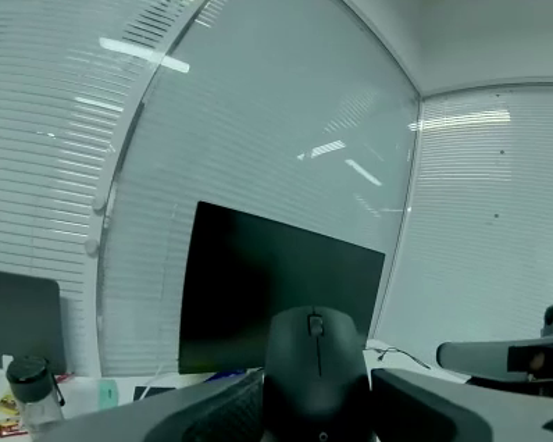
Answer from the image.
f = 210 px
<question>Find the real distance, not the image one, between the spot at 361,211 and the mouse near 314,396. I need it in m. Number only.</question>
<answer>0.912</answer>
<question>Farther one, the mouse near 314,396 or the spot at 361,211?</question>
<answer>spot at 361,211</answer>
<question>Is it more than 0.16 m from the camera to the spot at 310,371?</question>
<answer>no</answer>
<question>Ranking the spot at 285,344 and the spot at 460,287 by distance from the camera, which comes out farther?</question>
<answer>spot at 460,287</answer>
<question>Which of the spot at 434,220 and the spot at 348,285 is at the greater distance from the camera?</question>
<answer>spot at 434,220</answer>
